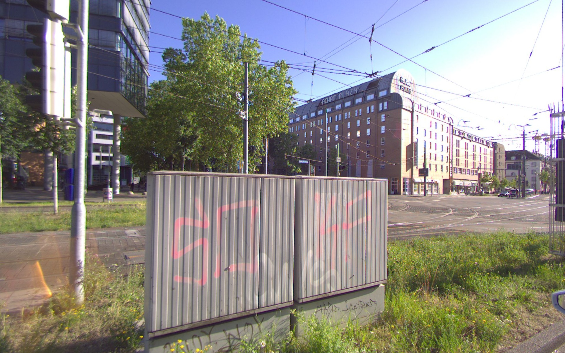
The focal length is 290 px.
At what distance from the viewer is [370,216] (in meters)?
2.97

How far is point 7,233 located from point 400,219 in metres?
14.7

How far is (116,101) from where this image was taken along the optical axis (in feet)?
106

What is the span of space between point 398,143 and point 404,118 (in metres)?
6.43

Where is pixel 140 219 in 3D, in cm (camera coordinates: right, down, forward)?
(-586, 157, 1177)

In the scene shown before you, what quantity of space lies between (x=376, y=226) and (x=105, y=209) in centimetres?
1265

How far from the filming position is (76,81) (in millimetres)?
3778

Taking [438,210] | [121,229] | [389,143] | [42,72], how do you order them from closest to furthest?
[42,72] < [121,229] < [438,210] < [389,143]

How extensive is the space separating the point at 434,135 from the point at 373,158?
2117 centimetres

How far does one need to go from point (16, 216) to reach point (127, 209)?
12.9 feet

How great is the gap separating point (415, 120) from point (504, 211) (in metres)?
57.5

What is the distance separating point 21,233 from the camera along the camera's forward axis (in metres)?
8.68

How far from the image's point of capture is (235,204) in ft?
7.32

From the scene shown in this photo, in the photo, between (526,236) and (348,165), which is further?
(348,165)

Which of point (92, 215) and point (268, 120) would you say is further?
point (268, 120)

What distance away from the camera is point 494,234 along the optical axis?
26.7ft

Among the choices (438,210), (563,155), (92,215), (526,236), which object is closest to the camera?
(563,155)

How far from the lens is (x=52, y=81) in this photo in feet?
11.2

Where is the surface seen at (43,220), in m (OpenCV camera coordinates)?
(-8.50, 1.43, 10.24)

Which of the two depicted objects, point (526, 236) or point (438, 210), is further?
point (438, 210)

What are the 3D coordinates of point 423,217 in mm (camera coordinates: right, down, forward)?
(7102, 1891, 14799)

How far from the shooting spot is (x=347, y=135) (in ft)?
262

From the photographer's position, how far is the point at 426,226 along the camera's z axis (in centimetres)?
1171
